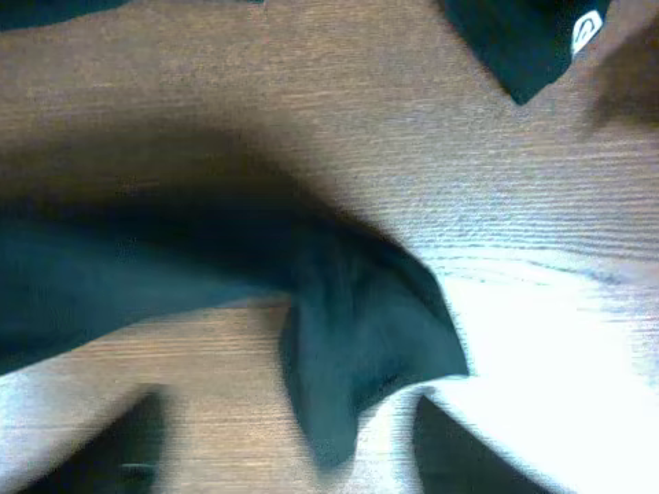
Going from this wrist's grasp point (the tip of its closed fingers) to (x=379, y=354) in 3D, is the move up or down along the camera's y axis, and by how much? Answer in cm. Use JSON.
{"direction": "down", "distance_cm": 2.4}

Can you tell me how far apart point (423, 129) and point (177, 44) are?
0.119 metres

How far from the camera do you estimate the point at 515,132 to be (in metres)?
0.216

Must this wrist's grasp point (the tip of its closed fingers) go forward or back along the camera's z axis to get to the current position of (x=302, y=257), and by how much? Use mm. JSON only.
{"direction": "forward", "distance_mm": 129}

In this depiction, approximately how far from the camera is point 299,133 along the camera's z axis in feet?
0.686

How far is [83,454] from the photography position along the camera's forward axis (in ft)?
0.195

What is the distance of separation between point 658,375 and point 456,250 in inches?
5.48

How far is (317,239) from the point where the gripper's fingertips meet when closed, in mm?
133

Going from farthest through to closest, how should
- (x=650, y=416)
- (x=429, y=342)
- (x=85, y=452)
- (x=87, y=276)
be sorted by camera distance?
(x=650, y=416) > (x=429, y=342) > (x=87, y=276) > (x=85, y=452)

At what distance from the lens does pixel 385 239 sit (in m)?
0.228

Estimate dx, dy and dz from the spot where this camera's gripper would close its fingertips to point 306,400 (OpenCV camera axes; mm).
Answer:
(-4, 52, 156)

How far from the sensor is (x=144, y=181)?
8.28 inches

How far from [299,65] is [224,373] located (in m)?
0.166

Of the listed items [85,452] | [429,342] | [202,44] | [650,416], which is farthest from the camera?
[650,416]

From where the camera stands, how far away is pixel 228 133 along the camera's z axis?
207 millimetres

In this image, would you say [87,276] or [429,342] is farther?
[429,342]

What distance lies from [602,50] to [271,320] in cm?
20.0

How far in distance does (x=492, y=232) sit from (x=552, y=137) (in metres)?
0.051

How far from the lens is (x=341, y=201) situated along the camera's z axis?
22.0 cm

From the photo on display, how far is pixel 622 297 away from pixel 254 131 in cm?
20.8

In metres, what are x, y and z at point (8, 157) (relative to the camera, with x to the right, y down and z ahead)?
(-0.156, -0.044, 0.202)

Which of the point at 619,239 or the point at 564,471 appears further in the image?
the point at 564,471

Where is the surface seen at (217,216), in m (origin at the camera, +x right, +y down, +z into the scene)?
(-0.056, -0.015, 0.217)

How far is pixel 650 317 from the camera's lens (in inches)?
9.87

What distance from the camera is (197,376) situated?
24.5 centimetres

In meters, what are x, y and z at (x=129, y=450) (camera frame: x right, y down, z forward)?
(-0.034, 0.035, 0.073)
